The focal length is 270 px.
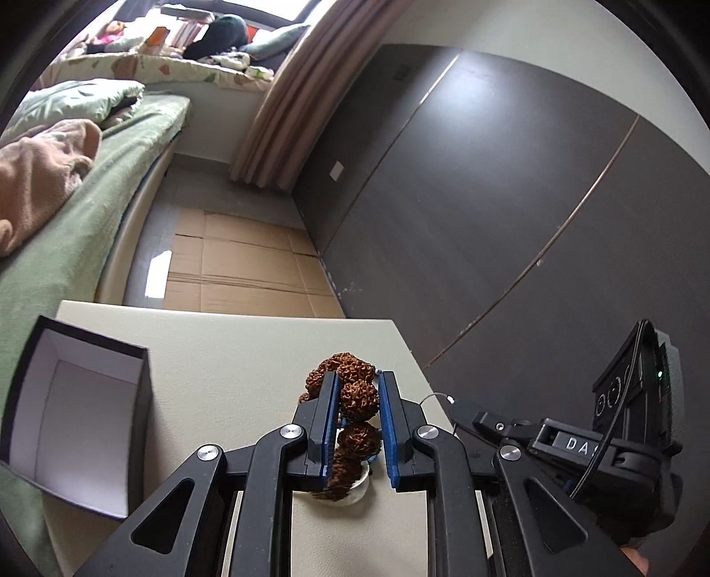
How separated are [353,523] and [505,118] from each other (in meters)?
0.96

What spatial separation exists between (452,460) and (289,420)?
0.19m

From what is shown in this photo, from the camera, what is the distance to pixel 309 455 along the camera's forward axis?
0.07 m

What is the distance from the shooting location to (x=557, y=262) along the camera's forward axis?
50.1cm

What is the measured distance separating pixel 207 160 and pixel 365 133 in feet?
3.10

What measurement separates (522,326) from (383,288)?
502 millimetres

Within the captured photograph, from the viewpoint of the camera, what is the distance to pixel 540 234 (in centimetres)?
53.6

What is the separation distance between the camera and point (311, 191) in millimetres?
1433

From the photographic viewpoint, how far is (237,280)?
92.8cm

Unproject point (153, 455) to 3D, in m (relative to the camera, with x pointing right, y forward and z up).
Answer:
(-0.151, 0.138, -0.109)

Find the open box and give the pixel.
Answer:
(80, 400)

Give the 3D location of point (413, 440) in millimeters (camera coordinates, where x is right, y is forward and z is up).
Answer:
(18, 79, -42)

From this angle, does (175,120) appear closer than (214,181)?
Yes

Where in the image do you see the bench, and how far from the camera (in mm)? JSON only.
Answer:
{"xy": [249, 351], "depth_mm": 256}

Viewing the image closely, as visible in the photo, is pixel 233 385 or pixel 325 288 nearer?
pixel 233 385

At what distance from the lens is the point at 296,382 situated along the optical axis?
261mm

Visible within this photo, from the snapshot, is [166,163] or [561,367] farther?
[166,163]

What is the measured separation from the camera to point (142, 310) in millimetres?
209

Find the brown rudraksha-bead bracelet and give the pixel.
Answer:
[355,400]

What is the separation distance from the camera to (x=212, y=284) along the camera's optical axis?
85.0cm
